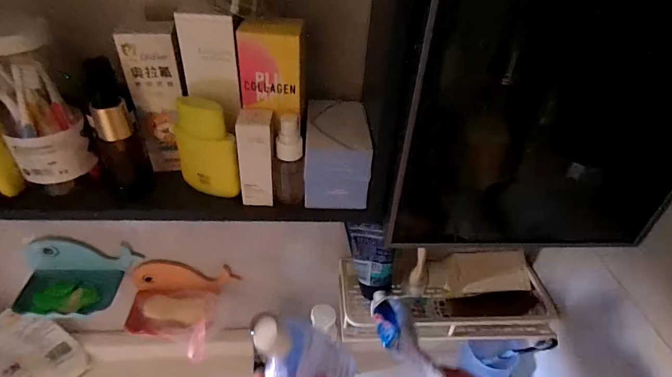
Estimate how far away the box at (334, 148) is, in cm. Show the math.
Opposite edges: (341, 100), (336, 209)
Real size ~ 11.1 cm
Size in pixels = sqrt((341 - 336)**2 + (209 - 100)**2) = 109 px
Focal length ~ 400 px
Depth = focal length * real size / size in pixels = 400 * 11.1 / 109 = 40.7 cm
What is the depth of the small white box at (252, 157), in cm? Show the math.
Opposite edges: (254, 108), (254, 205)
Real size ~ 9.0 cm
Size in pixels = 205 - 108 = 97 px
Depth = focal length * real size / size in pixels = 400 * 9.0 / 97 = 37.1 cm
